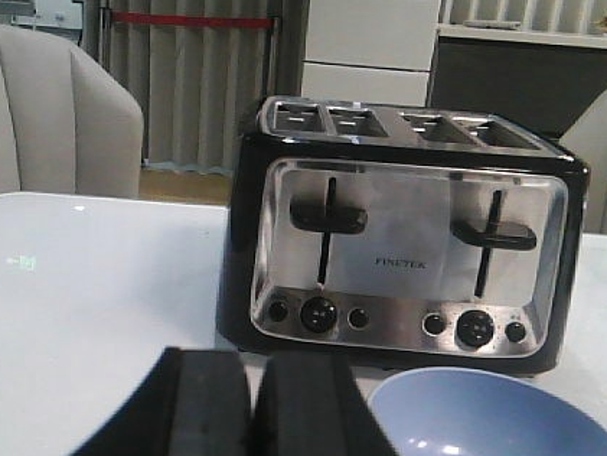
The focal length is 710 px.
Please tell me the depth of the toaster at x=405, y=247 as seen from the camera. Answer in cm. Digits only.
51.0

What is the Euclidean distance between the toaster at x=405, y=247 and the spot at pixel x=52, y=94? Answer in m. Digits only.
1.239

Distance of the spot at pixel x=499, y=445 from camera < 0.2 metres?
nope

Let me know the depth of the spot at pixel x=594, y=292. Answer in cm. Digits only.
74.8

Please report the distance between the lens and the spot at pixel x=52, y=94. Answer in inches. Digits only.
60.4

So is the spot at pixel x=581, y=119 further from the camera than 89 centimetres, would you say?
yep

